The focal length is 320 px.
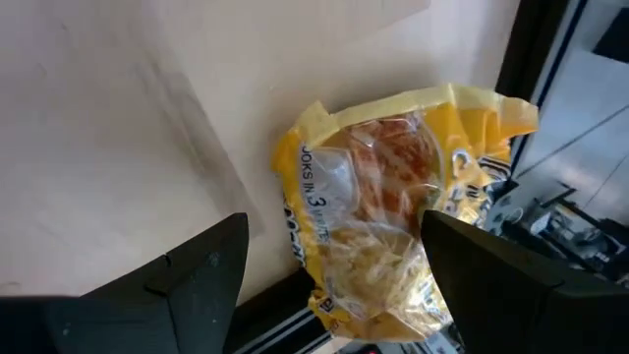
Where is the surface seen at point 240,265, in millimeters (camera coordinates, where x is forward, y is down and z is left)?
(97, 27, 22)

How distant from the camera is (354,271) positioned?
11.7 cm

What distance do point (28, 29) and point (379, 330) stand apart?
144mm

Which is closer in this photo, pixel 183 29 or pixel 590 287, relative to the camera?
pixel 590 287

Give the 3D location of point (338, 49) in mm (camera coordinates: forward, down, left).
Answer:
(110, -43, -9)

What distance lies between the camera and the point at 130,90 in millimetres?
85

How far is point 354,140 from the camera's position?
0.11m

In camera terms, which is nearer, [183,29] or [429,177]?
[183,29]

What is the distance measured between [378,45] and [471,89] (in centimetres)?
4.3

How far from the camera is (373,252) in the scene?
0.11 m

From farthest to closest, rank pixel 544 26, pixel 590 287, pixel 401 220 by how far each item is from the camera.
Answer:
pixel 544 26 > pixel 401 220 > pixel 590 287

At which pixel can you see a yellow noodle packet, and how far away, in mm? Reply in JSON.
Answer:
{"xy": [394, 226], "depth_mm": 111}

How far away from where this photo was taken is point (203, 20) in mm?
83

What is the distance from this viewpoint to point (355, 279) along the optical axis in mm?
119

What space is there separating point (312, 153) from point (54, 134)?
0.07 m

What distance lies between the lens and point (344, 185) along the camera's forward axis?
0.10 meters

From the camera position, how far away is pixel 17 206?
0.09 metres
